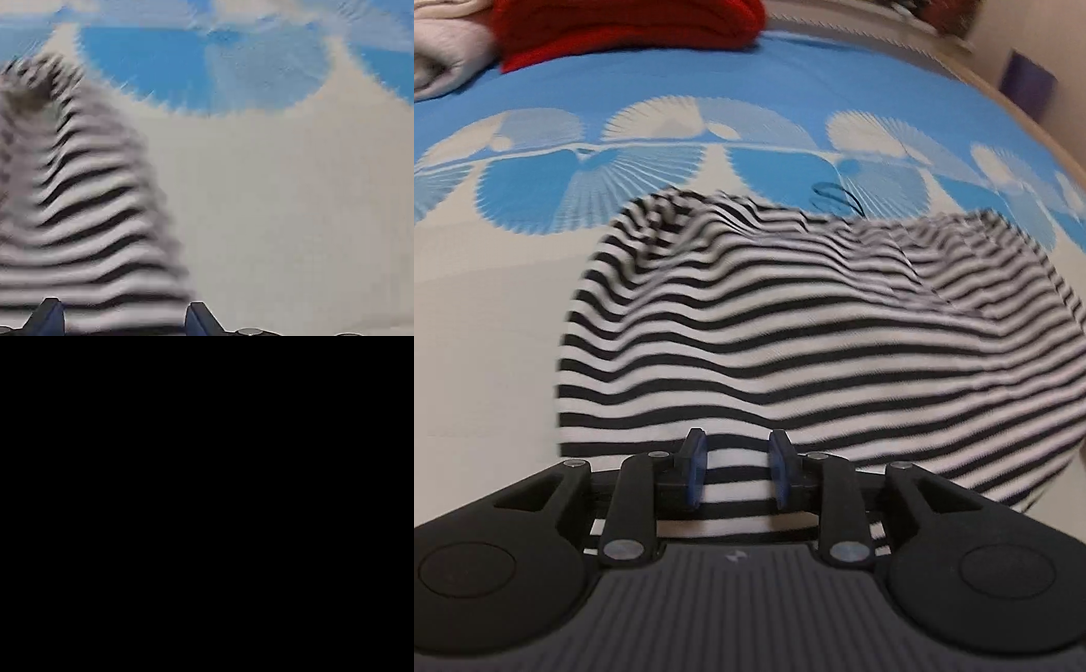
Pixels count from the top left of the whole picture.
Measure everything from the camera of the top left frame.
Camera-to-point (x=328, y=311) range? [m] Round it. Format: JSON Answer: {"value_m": 0.26}
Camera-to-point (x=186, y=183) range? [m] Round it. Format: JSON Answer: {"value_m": 0.31}
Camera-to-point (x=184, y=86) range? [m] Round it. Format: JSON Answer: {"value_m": 0.39}
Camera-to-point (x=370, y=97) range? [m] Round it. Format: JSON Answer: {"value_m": 0.42}
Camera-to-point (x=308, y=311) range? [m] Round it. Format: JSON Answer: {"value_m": 0.26}
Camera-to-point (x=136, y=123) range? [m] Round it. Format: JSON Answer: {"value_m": 0.35}
